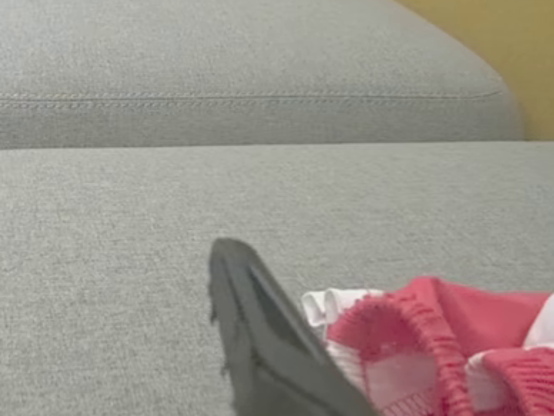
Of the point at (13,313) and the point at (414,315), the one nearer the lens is the point at (414,315).
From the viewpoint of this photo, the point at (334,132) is 0.61 metres away.
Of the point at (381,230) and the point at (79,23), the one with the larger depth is the point at (79,23).
